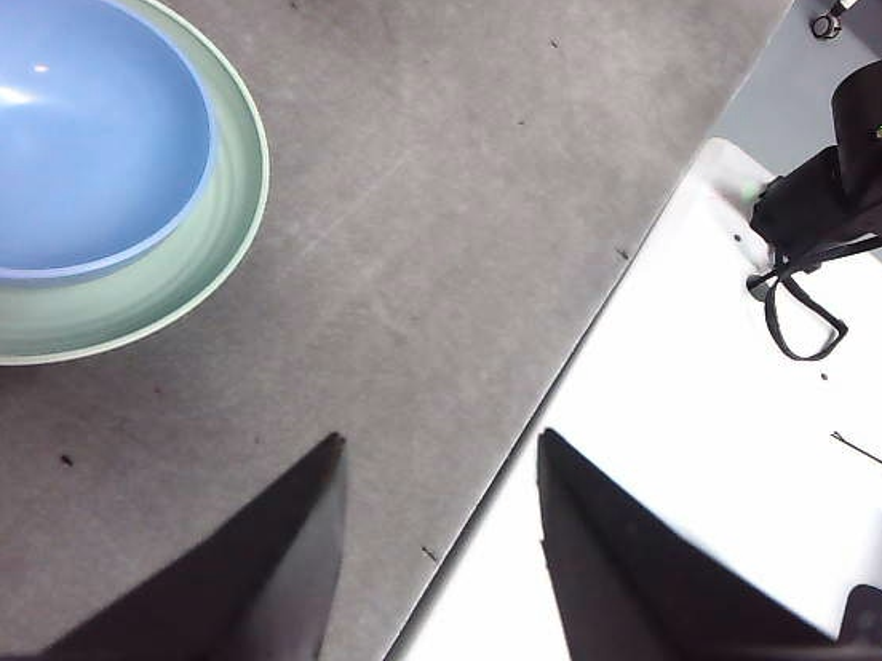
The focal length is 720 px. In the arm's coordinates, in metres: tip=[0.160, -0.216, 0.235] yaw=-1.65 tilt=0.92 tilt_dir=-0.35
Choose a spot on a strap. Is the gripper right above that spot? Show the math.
Strap: pixel (786, 323)
Spot straight below the gripper: (276, 593)
Offset right in the picture ≈ 0.315 m
Offset up in the picture ≈ 0.176 m
Picture right, in the arm's axes = (cos(yaw), sin(yaw)) = (cos(-1.65), sin(-1.65)) = (-0.079, -0.997)
Picture up, in the arm's axes = (-sin(yaw), cos(yaw)) = (0.997, -0.079)
Move = offset right × picture right + offset up × picture up = 0.315 × (-0.079, -0.997) + 0.176 × (0.997, -0.079) = (0.151, -0.328) m
Target = tip + move = (0.160, -0.216) + (0.151, -0.328) = (0.311, -0.544) m
Distance to move = √(0.151² + (-0.328)²) = 0.361 m
Lined up (within 0.02 m)? 0.361 ≥ 0.02, so no
